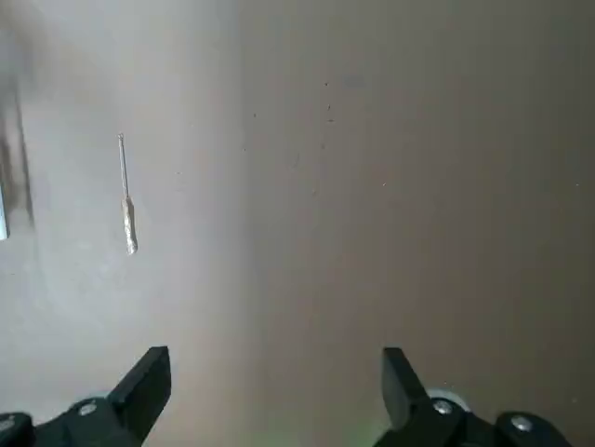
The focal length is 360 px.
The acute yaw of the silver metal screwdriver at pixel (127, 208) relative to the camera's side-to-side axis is 88°.
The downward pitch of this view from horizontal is 81°.
